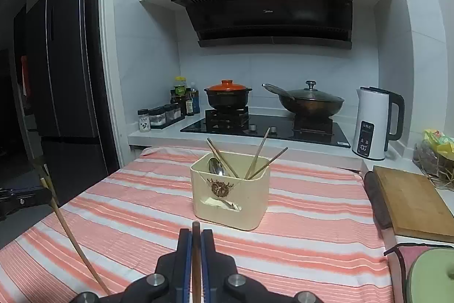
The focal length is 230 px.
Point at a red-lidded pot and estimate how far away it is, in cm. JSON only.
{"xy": [227, 95], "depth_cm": 102.1}
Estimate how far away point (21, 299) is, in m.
0.296
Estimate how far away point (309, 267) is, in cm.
35.1
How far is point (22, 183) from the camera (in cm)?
260.2
